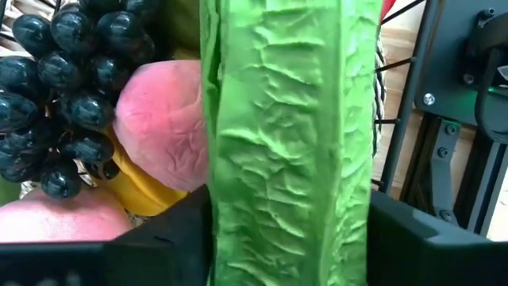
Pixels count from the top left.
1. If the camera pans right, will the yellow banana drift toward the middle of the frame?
no
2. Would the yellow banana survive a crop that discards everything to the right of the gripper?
yes
